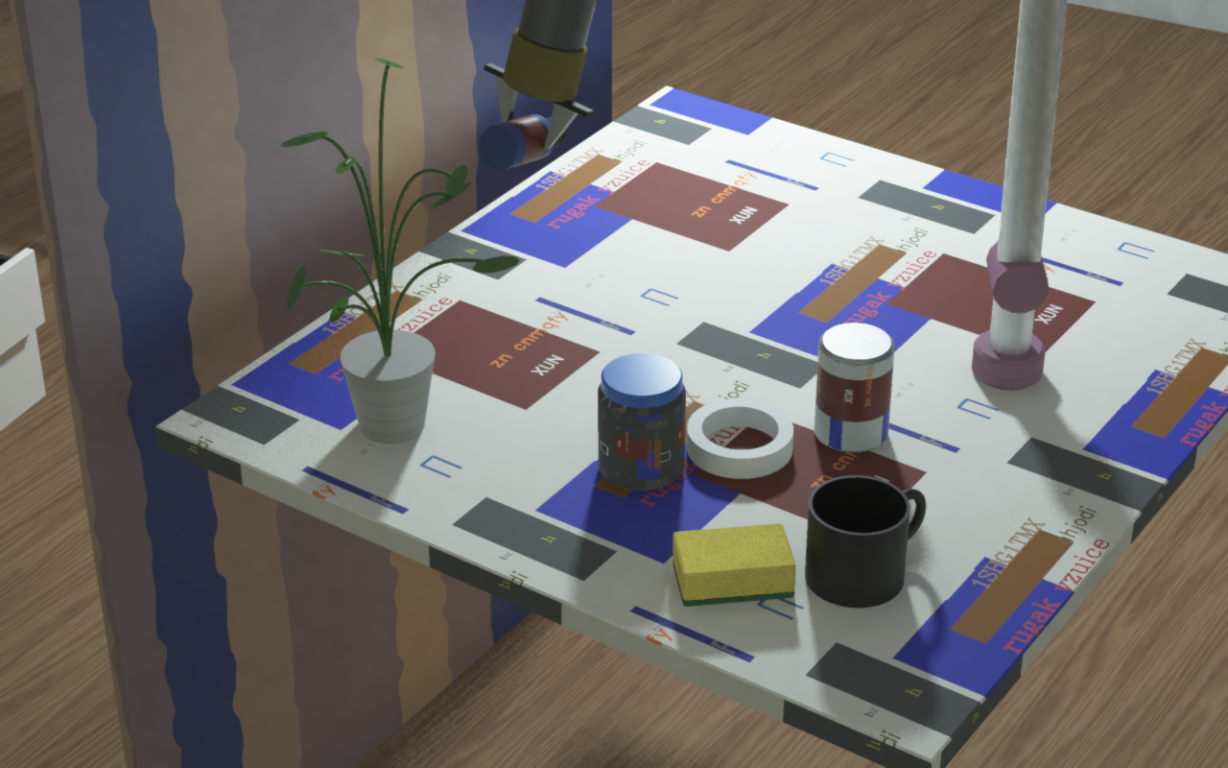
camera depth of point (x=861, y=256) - 2.67 m
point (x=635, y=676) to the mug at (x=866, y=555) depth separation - 1.14 m
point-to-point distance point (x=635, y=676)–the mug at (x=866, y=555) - 1.18 m
